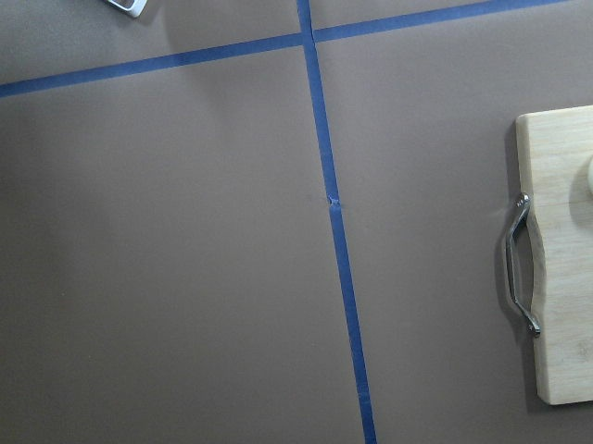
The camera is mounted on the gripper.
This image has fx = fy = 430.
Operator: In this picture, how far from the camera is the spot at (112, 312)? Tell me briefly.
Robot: Roughly 364 millimetres.
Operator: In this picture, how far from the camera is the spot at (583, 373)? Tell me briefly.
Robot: Roughly 343 millimetres.
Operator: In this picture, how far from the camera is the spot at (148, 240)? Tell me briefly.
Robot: Roughly 358 millimetres.
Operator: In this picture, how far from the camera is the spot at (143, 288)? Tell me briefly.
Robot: Roughly 361 millimetres.
